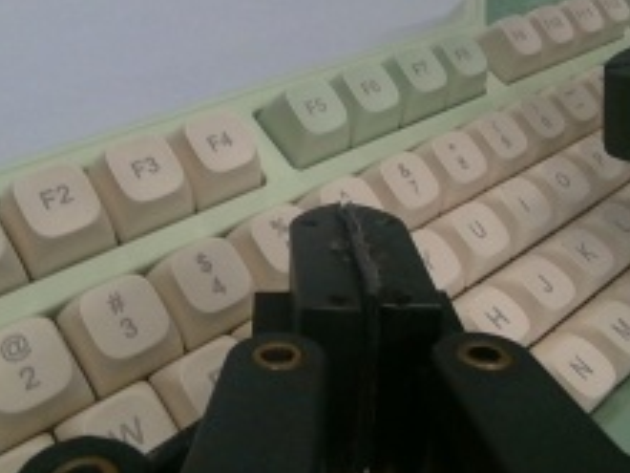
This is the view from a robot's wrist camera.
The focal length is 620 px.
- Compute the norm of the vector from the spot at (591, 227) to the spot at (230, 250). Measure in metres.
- 0.100 m
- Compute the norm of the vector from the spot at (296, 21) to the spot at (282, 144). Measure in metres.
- 0.104 m
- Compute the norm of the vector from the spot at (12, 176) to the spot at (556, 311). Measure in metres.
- 0.122 m
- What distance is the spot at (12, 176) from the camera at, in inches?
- 4.6 in
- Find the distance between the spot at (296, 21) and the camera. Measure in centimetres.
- 23.9 cm
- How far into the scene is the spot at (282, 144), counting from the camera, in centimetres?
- 15.3 cm
